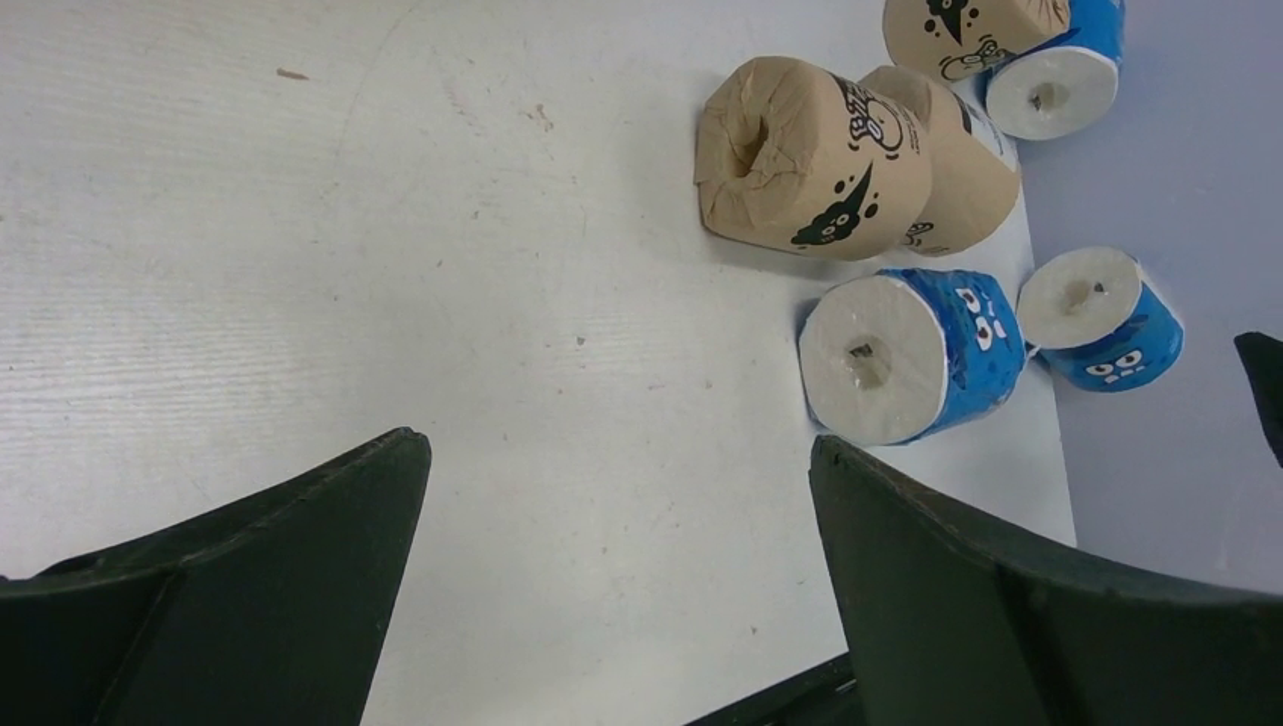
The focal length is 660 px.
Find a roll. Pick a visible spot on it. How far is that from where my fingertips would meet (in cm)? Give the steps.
Where the fingertips would meet: at (615, 445), depth ≈ 14.9 cm
Roll: at (813, 165), depth ≈ 35.3 cm
Ahead = object depth − fingertip depth = 35.3 − 14.9 = 20.4 cm
Right of the fingertips ≈ 10.0 cm
Down from the fingertips ≈ -12.8 cm
Straight-line distance = √(ahead² + right² + down²) = √(20.4² + 10.0² + (-12.8)²) = 26.1 cm
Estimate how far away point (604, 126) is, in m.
0.391
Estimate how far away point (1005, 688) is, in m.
0.070
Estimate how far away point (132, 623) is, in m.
0.064
